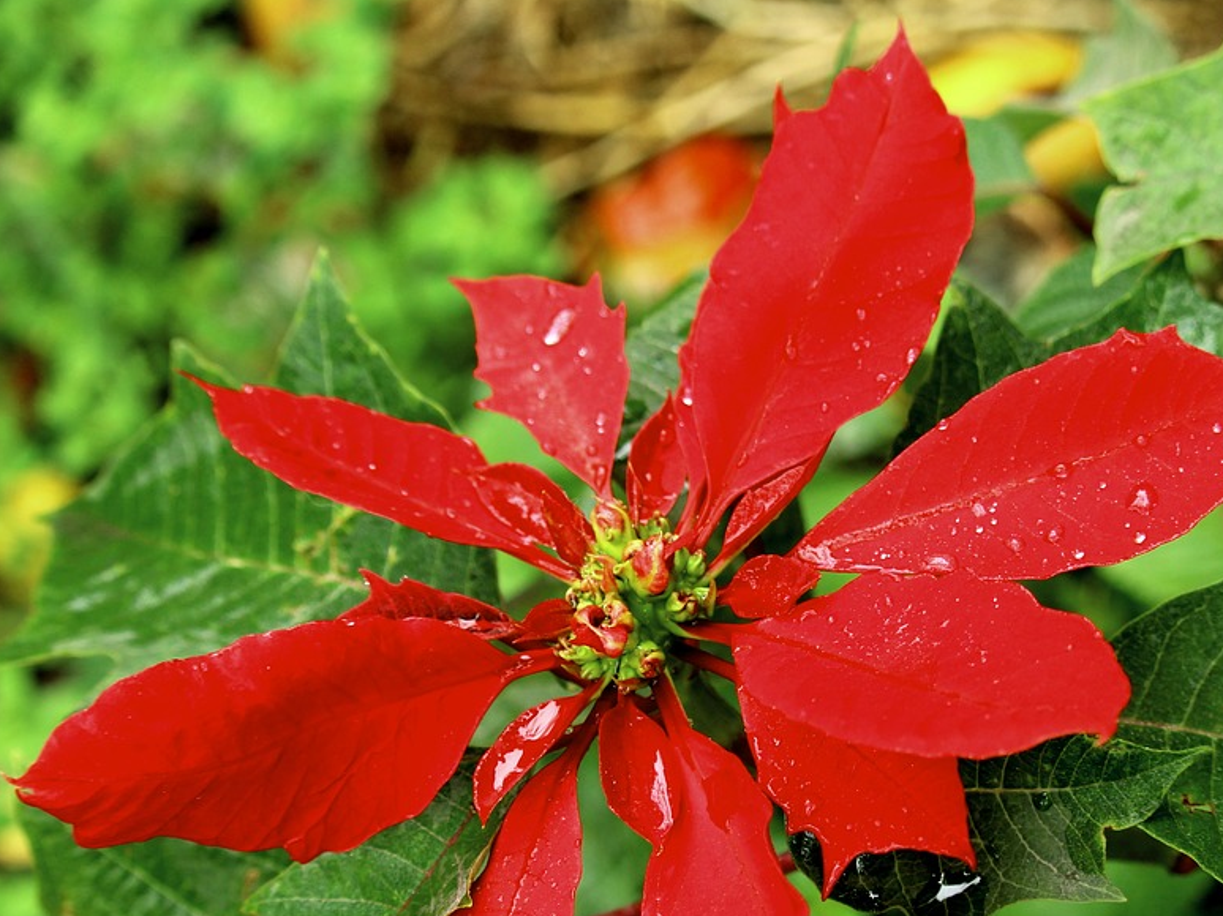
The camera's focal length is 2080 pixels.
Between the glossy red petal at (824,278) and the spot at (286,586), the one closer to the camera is the glossy red petal at (824,278).
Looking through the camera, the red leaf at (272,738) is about three hundred eighty-five millimetres away.
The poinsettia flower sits four hundred thirty-three millimetres from the camera.
